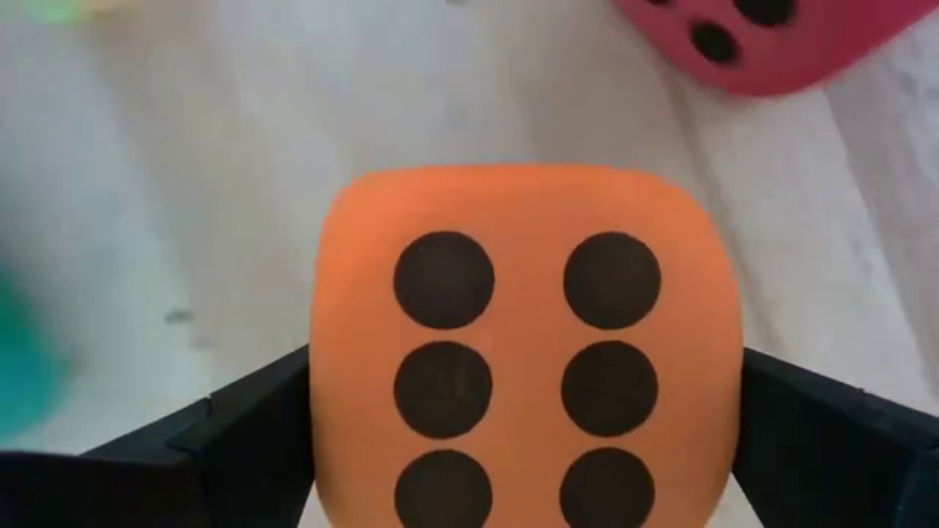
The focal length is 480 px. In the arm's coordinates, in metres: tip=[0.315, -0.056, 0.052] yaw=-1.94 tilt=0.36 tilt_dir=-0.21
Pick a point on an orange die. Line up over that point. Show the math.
Orange die: at (514, 345)
Going straight down, the gripper lands at: (517, 351)
Error right in the picture: about -0.001 m
Error up in the picture: about 0.006 m
Picture right, in the arm's axes = (cos(yaw), sin(yaw)) = (cos(-1.94), sin(-1.94)) = (-0.361, -0.933)
Picture up, in the arm's axes = (-sin(yaw), cos(yaw)) = (0.933, -0.361)
Move = error right * picture right + error up * picture up = -0.001 * (-0.361, -0.933) + 0.006 * (0.933, -0.361) = (0.006, -0.001) m
Goal = tip + move = (0.315, -0.056) + (0.006, -0.001) = (0.321, -0.057) m
Length of the move = sqrt(0.006^2 + (-0.001)^2) = 0.006 m
Lined up before moving (within 0.02 m)? 0.006 < 0.02, so yes
